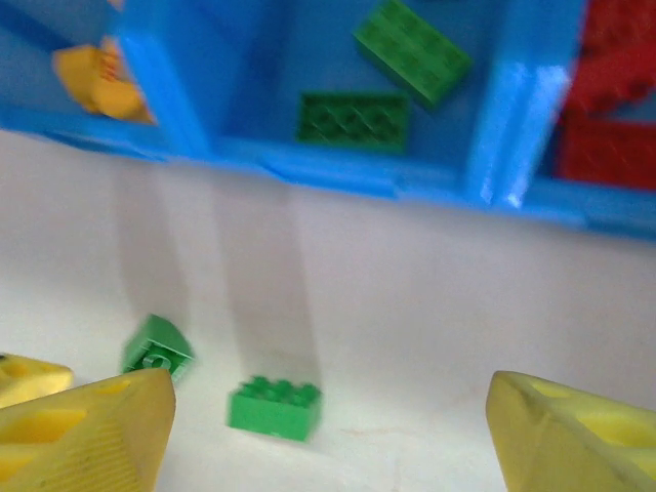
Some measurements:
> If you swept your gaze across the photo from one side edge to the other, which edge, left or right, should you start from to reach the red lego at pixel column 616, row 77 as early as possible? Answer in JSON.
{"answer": "right"}
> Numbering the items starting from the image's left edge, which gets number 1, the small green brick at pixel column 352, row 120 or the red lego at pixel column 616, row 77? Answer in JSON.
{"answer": "the small green brick"}
